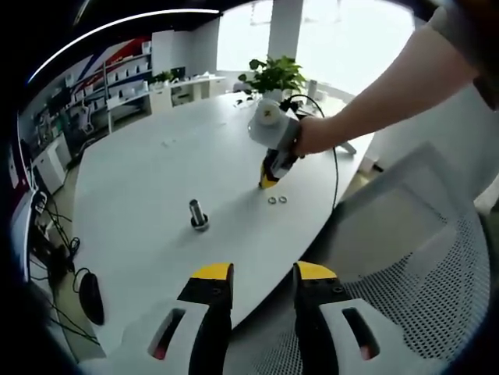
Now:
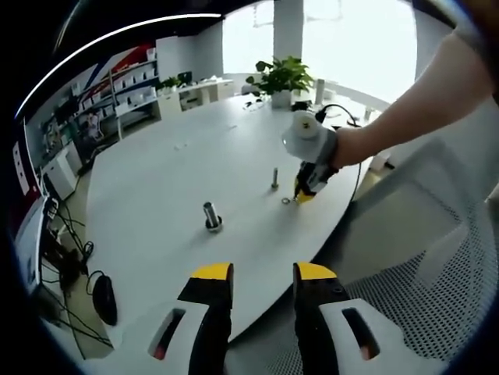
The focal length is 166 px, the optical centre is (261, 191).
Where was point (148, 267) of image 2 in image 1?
[134, 265]
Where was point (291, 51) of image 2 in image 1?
[286, 51]
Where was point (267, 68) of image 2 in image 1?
[260, 66]
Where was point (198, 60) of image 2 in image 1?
[192, 56]
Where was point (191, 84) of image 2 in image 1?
[183, 80]
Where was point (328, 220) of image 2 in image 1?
[315, 221]
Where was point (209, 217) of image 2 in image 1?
[194, 215]
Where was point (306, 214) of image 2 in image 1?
[293, 214]
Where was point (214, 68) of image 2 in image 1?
[207, 64]
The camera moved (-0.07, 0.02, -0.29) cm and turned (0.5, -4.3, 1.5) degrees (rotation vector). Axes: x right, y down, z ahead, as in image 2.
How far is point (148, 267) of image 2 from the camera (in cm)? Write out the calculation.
Same point in image 1: (134, 265)
Lens distortion: too large to triangulate
Estimated depth ≈ 24.4 cm
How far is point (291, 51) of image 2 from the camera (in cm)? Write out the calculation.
Same point in image 1: (286, 51)
Lens distortion: too large to triangulate
Estimated depth ≈ 207.7 cm
